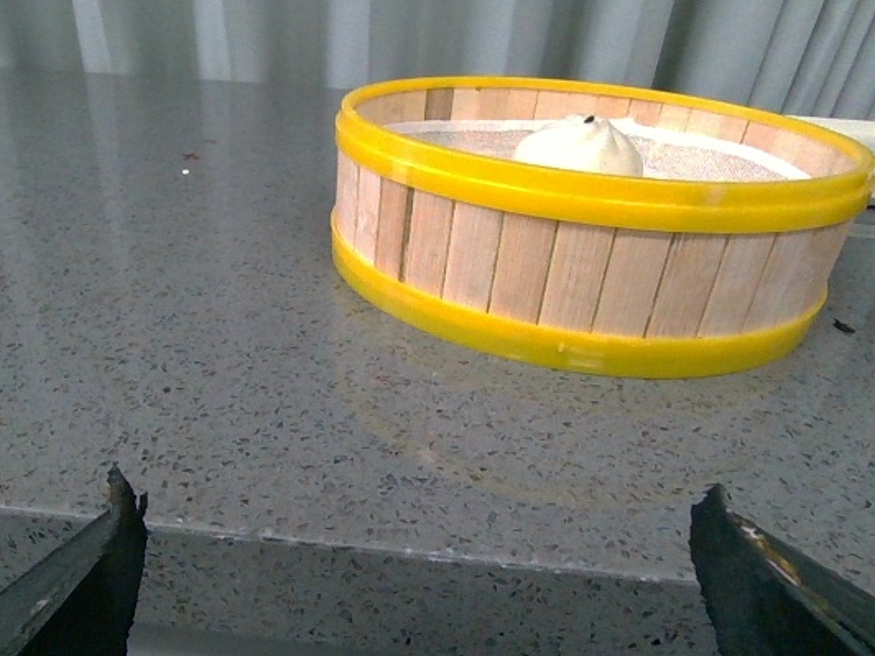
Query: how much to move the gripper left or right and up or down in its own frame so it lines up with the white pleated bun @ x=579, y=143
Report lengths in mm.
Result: right 86 / up 21
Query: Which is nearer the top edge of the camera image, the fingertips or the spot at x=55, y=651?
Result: the fingertips
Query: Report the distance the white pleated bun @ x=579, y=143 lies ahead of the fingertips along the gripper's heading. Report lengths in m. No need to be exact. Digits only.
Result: 0.21
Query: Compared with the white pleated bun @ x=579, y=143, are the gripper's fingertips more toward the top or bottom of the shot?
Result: bottom
